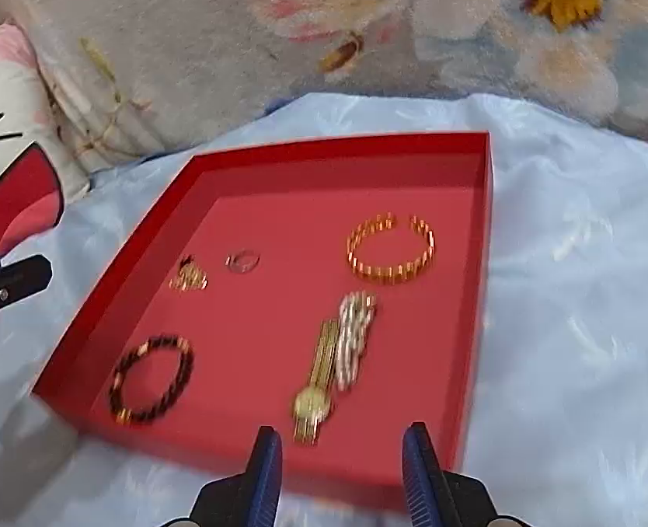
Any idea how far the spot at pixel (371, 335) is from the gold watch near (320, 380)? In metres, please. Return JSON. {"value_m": 0.040}
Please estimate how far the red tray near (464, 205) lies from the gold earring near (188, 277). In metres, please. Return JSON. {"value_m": 0.208}
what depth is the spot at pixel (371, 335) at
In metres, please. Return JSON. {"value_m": 0.271}
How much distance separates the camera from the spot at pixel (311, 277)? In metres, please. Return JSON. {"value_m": 0.319}
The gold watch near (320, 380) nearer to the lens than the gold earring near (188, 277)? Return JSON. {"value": true}
